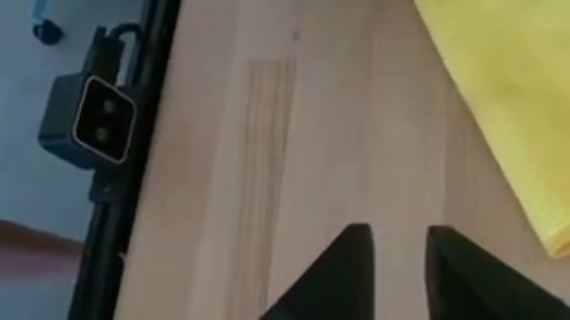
point (x=500, y=283) camera distance	7.8 cm
point (x=115, y=246) camera distance	37.6 cm
point (x=150, y=232) camera distance	37.4 cm
point (x=260, y=221) camera distance	34.8 cm
point (x=519, y=117) camera distance	31.2 cm
point (x=23, y=41) camera distance	177.0 cm
